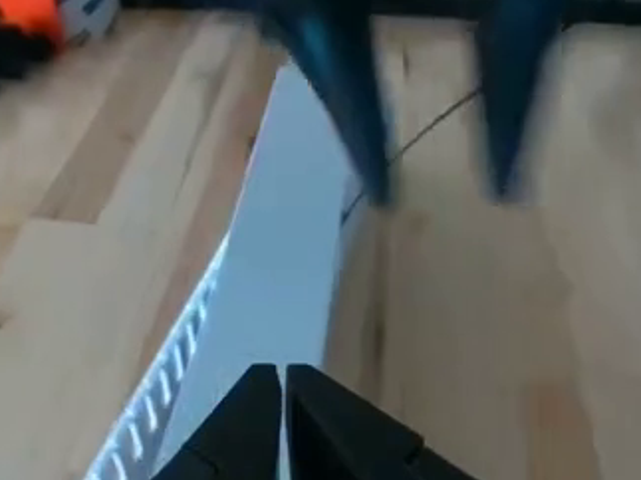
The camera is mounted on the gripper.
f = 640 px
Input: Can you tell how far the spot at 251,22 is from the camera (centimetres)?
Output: About 61.2 centimetres.
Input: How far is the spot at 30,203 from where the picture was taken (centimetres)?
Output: About 39.3 centimetres.
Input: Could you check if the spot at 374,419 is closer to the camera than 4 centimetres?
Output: No.
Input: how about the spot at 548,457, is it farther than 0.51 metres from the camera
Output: No.
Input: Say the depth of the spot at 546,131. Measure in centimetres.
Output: About 48.6 centimetres.
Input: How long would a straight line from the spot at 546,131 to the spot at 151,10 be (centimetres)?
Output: About 38.3 centimetres.
